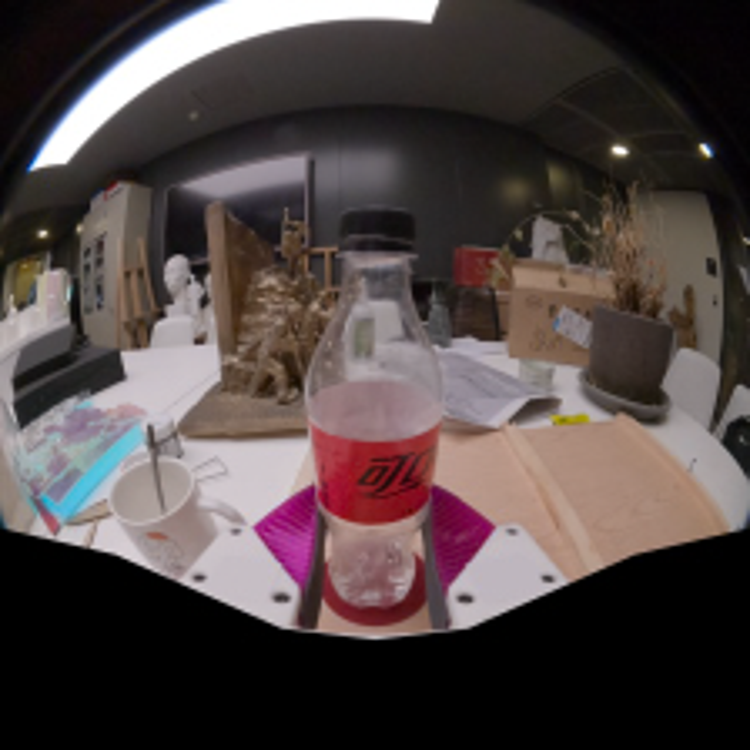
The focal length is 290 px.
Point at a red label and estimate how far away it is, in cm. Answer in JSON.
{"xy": [359, 483], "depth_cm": 9.8}
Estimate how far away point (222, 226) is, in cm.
41.8
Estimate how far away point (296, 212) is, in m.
2.02
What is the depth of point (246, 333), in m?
0.51
